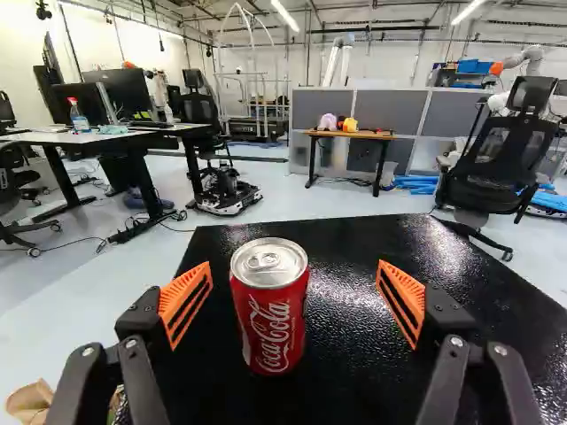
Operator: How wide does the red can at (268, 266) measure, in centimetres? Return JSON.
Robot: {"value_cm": 5.0}
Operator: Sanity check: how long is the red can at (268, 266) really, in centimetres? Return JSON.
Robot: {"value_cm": 11.6}
